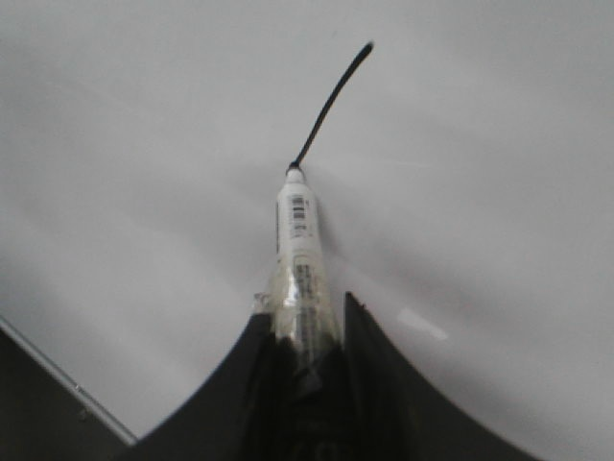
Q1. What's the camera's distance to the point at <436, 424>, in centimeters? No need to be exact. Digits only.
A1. 7

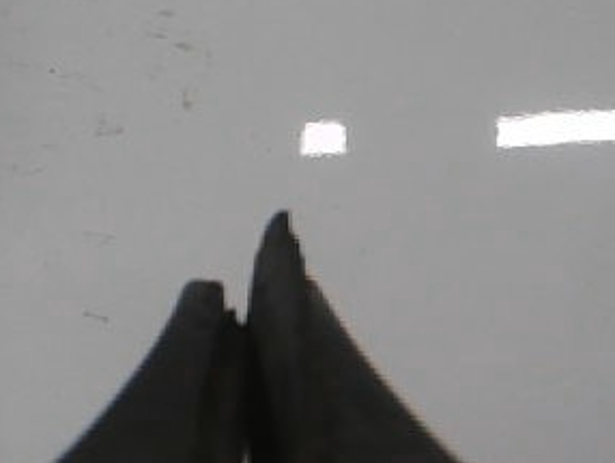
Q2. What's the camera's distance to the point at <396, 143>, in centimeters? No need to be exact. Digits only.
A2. 33

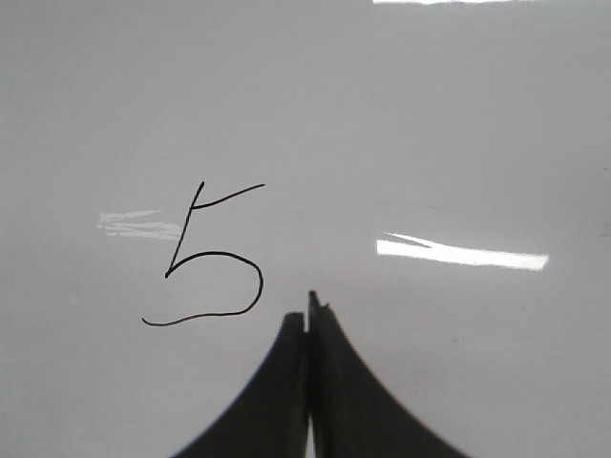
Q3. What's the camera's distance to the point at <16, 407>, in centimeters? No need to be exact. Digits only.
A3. 43

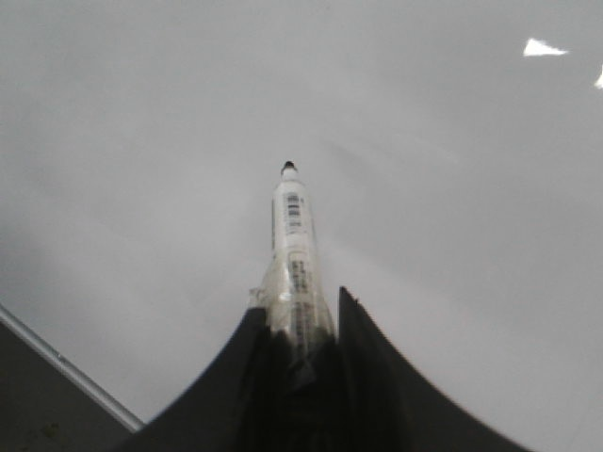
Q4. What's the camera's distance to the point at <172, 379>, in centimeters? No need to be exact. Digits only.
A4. 37

